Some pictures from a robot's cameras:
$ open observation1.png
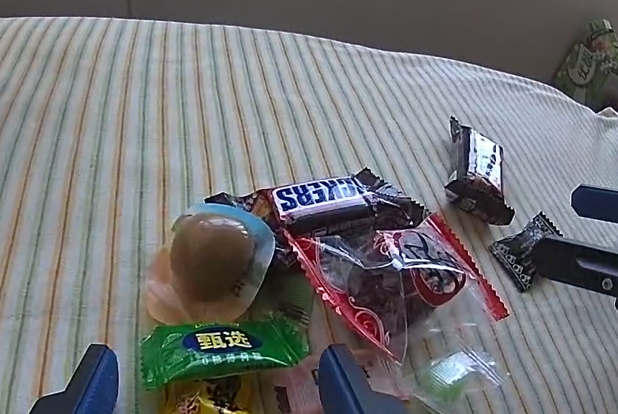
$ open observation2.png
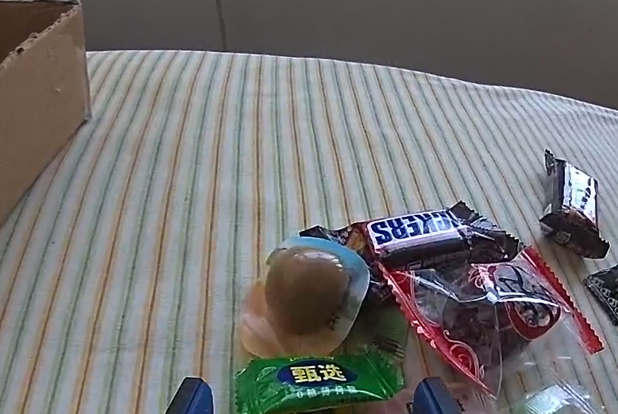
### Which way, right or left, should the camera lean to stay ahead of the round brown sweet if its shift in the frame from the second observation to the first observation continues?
left

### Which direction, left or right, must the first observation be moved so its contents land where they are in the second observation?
right

